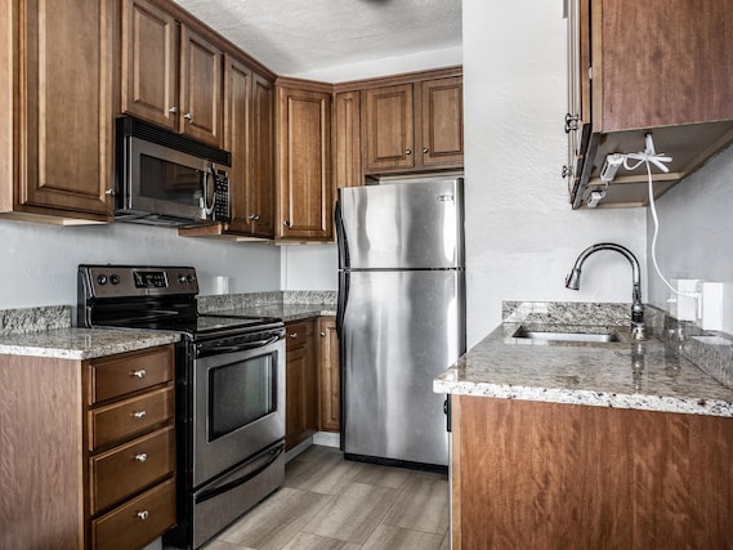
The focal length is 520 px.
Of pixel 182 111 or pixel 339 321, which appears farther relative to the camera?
pixel 339 321

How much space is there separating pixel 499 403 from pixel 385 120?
2.57m

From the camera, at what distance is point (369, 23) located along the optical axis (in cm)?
299

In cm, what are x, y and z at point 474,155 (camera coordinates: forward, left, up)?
(239, -50, 55)

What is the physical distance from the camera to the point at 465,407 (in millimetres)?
1102

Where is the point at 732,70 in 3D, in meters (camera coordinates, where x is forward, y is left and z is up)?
(0.93, -0.65, 0.36)

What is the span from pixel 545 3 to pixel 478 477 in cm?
208

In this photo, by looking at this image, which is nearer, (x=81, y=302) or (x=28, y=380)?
(x=28, y=380)

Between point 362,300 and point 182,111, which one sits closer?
point 182,111

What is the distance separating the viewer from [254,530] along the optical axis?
88.5 inches

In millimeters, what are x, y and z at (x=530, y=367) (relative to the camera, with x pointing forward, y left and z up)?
(1230, -386, -219)

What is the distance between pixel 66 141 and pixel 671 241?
6.91 ft

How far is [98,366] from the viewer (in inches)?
65.4

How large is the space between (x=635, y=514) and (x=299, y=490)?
2001mm

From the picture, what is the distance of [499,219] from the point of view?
235cm

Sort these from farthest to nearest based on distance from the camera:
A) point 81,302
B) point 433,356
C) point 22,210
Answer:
point 433,356 > point 81,302 > point 22,210

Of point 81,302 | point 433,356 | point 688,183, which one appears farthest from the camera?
point 433,356

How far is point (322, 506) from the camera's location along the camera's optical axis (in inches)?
97.6

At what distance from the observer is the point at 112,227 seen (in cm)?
242

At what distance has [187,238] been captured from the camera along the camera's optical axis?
2.92 meters

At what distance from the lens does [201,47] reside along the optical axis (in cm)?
259

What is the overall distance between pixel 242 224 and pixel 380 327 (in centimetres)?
98

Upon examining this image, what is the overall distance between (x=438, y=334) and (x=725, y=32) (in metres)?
2.05
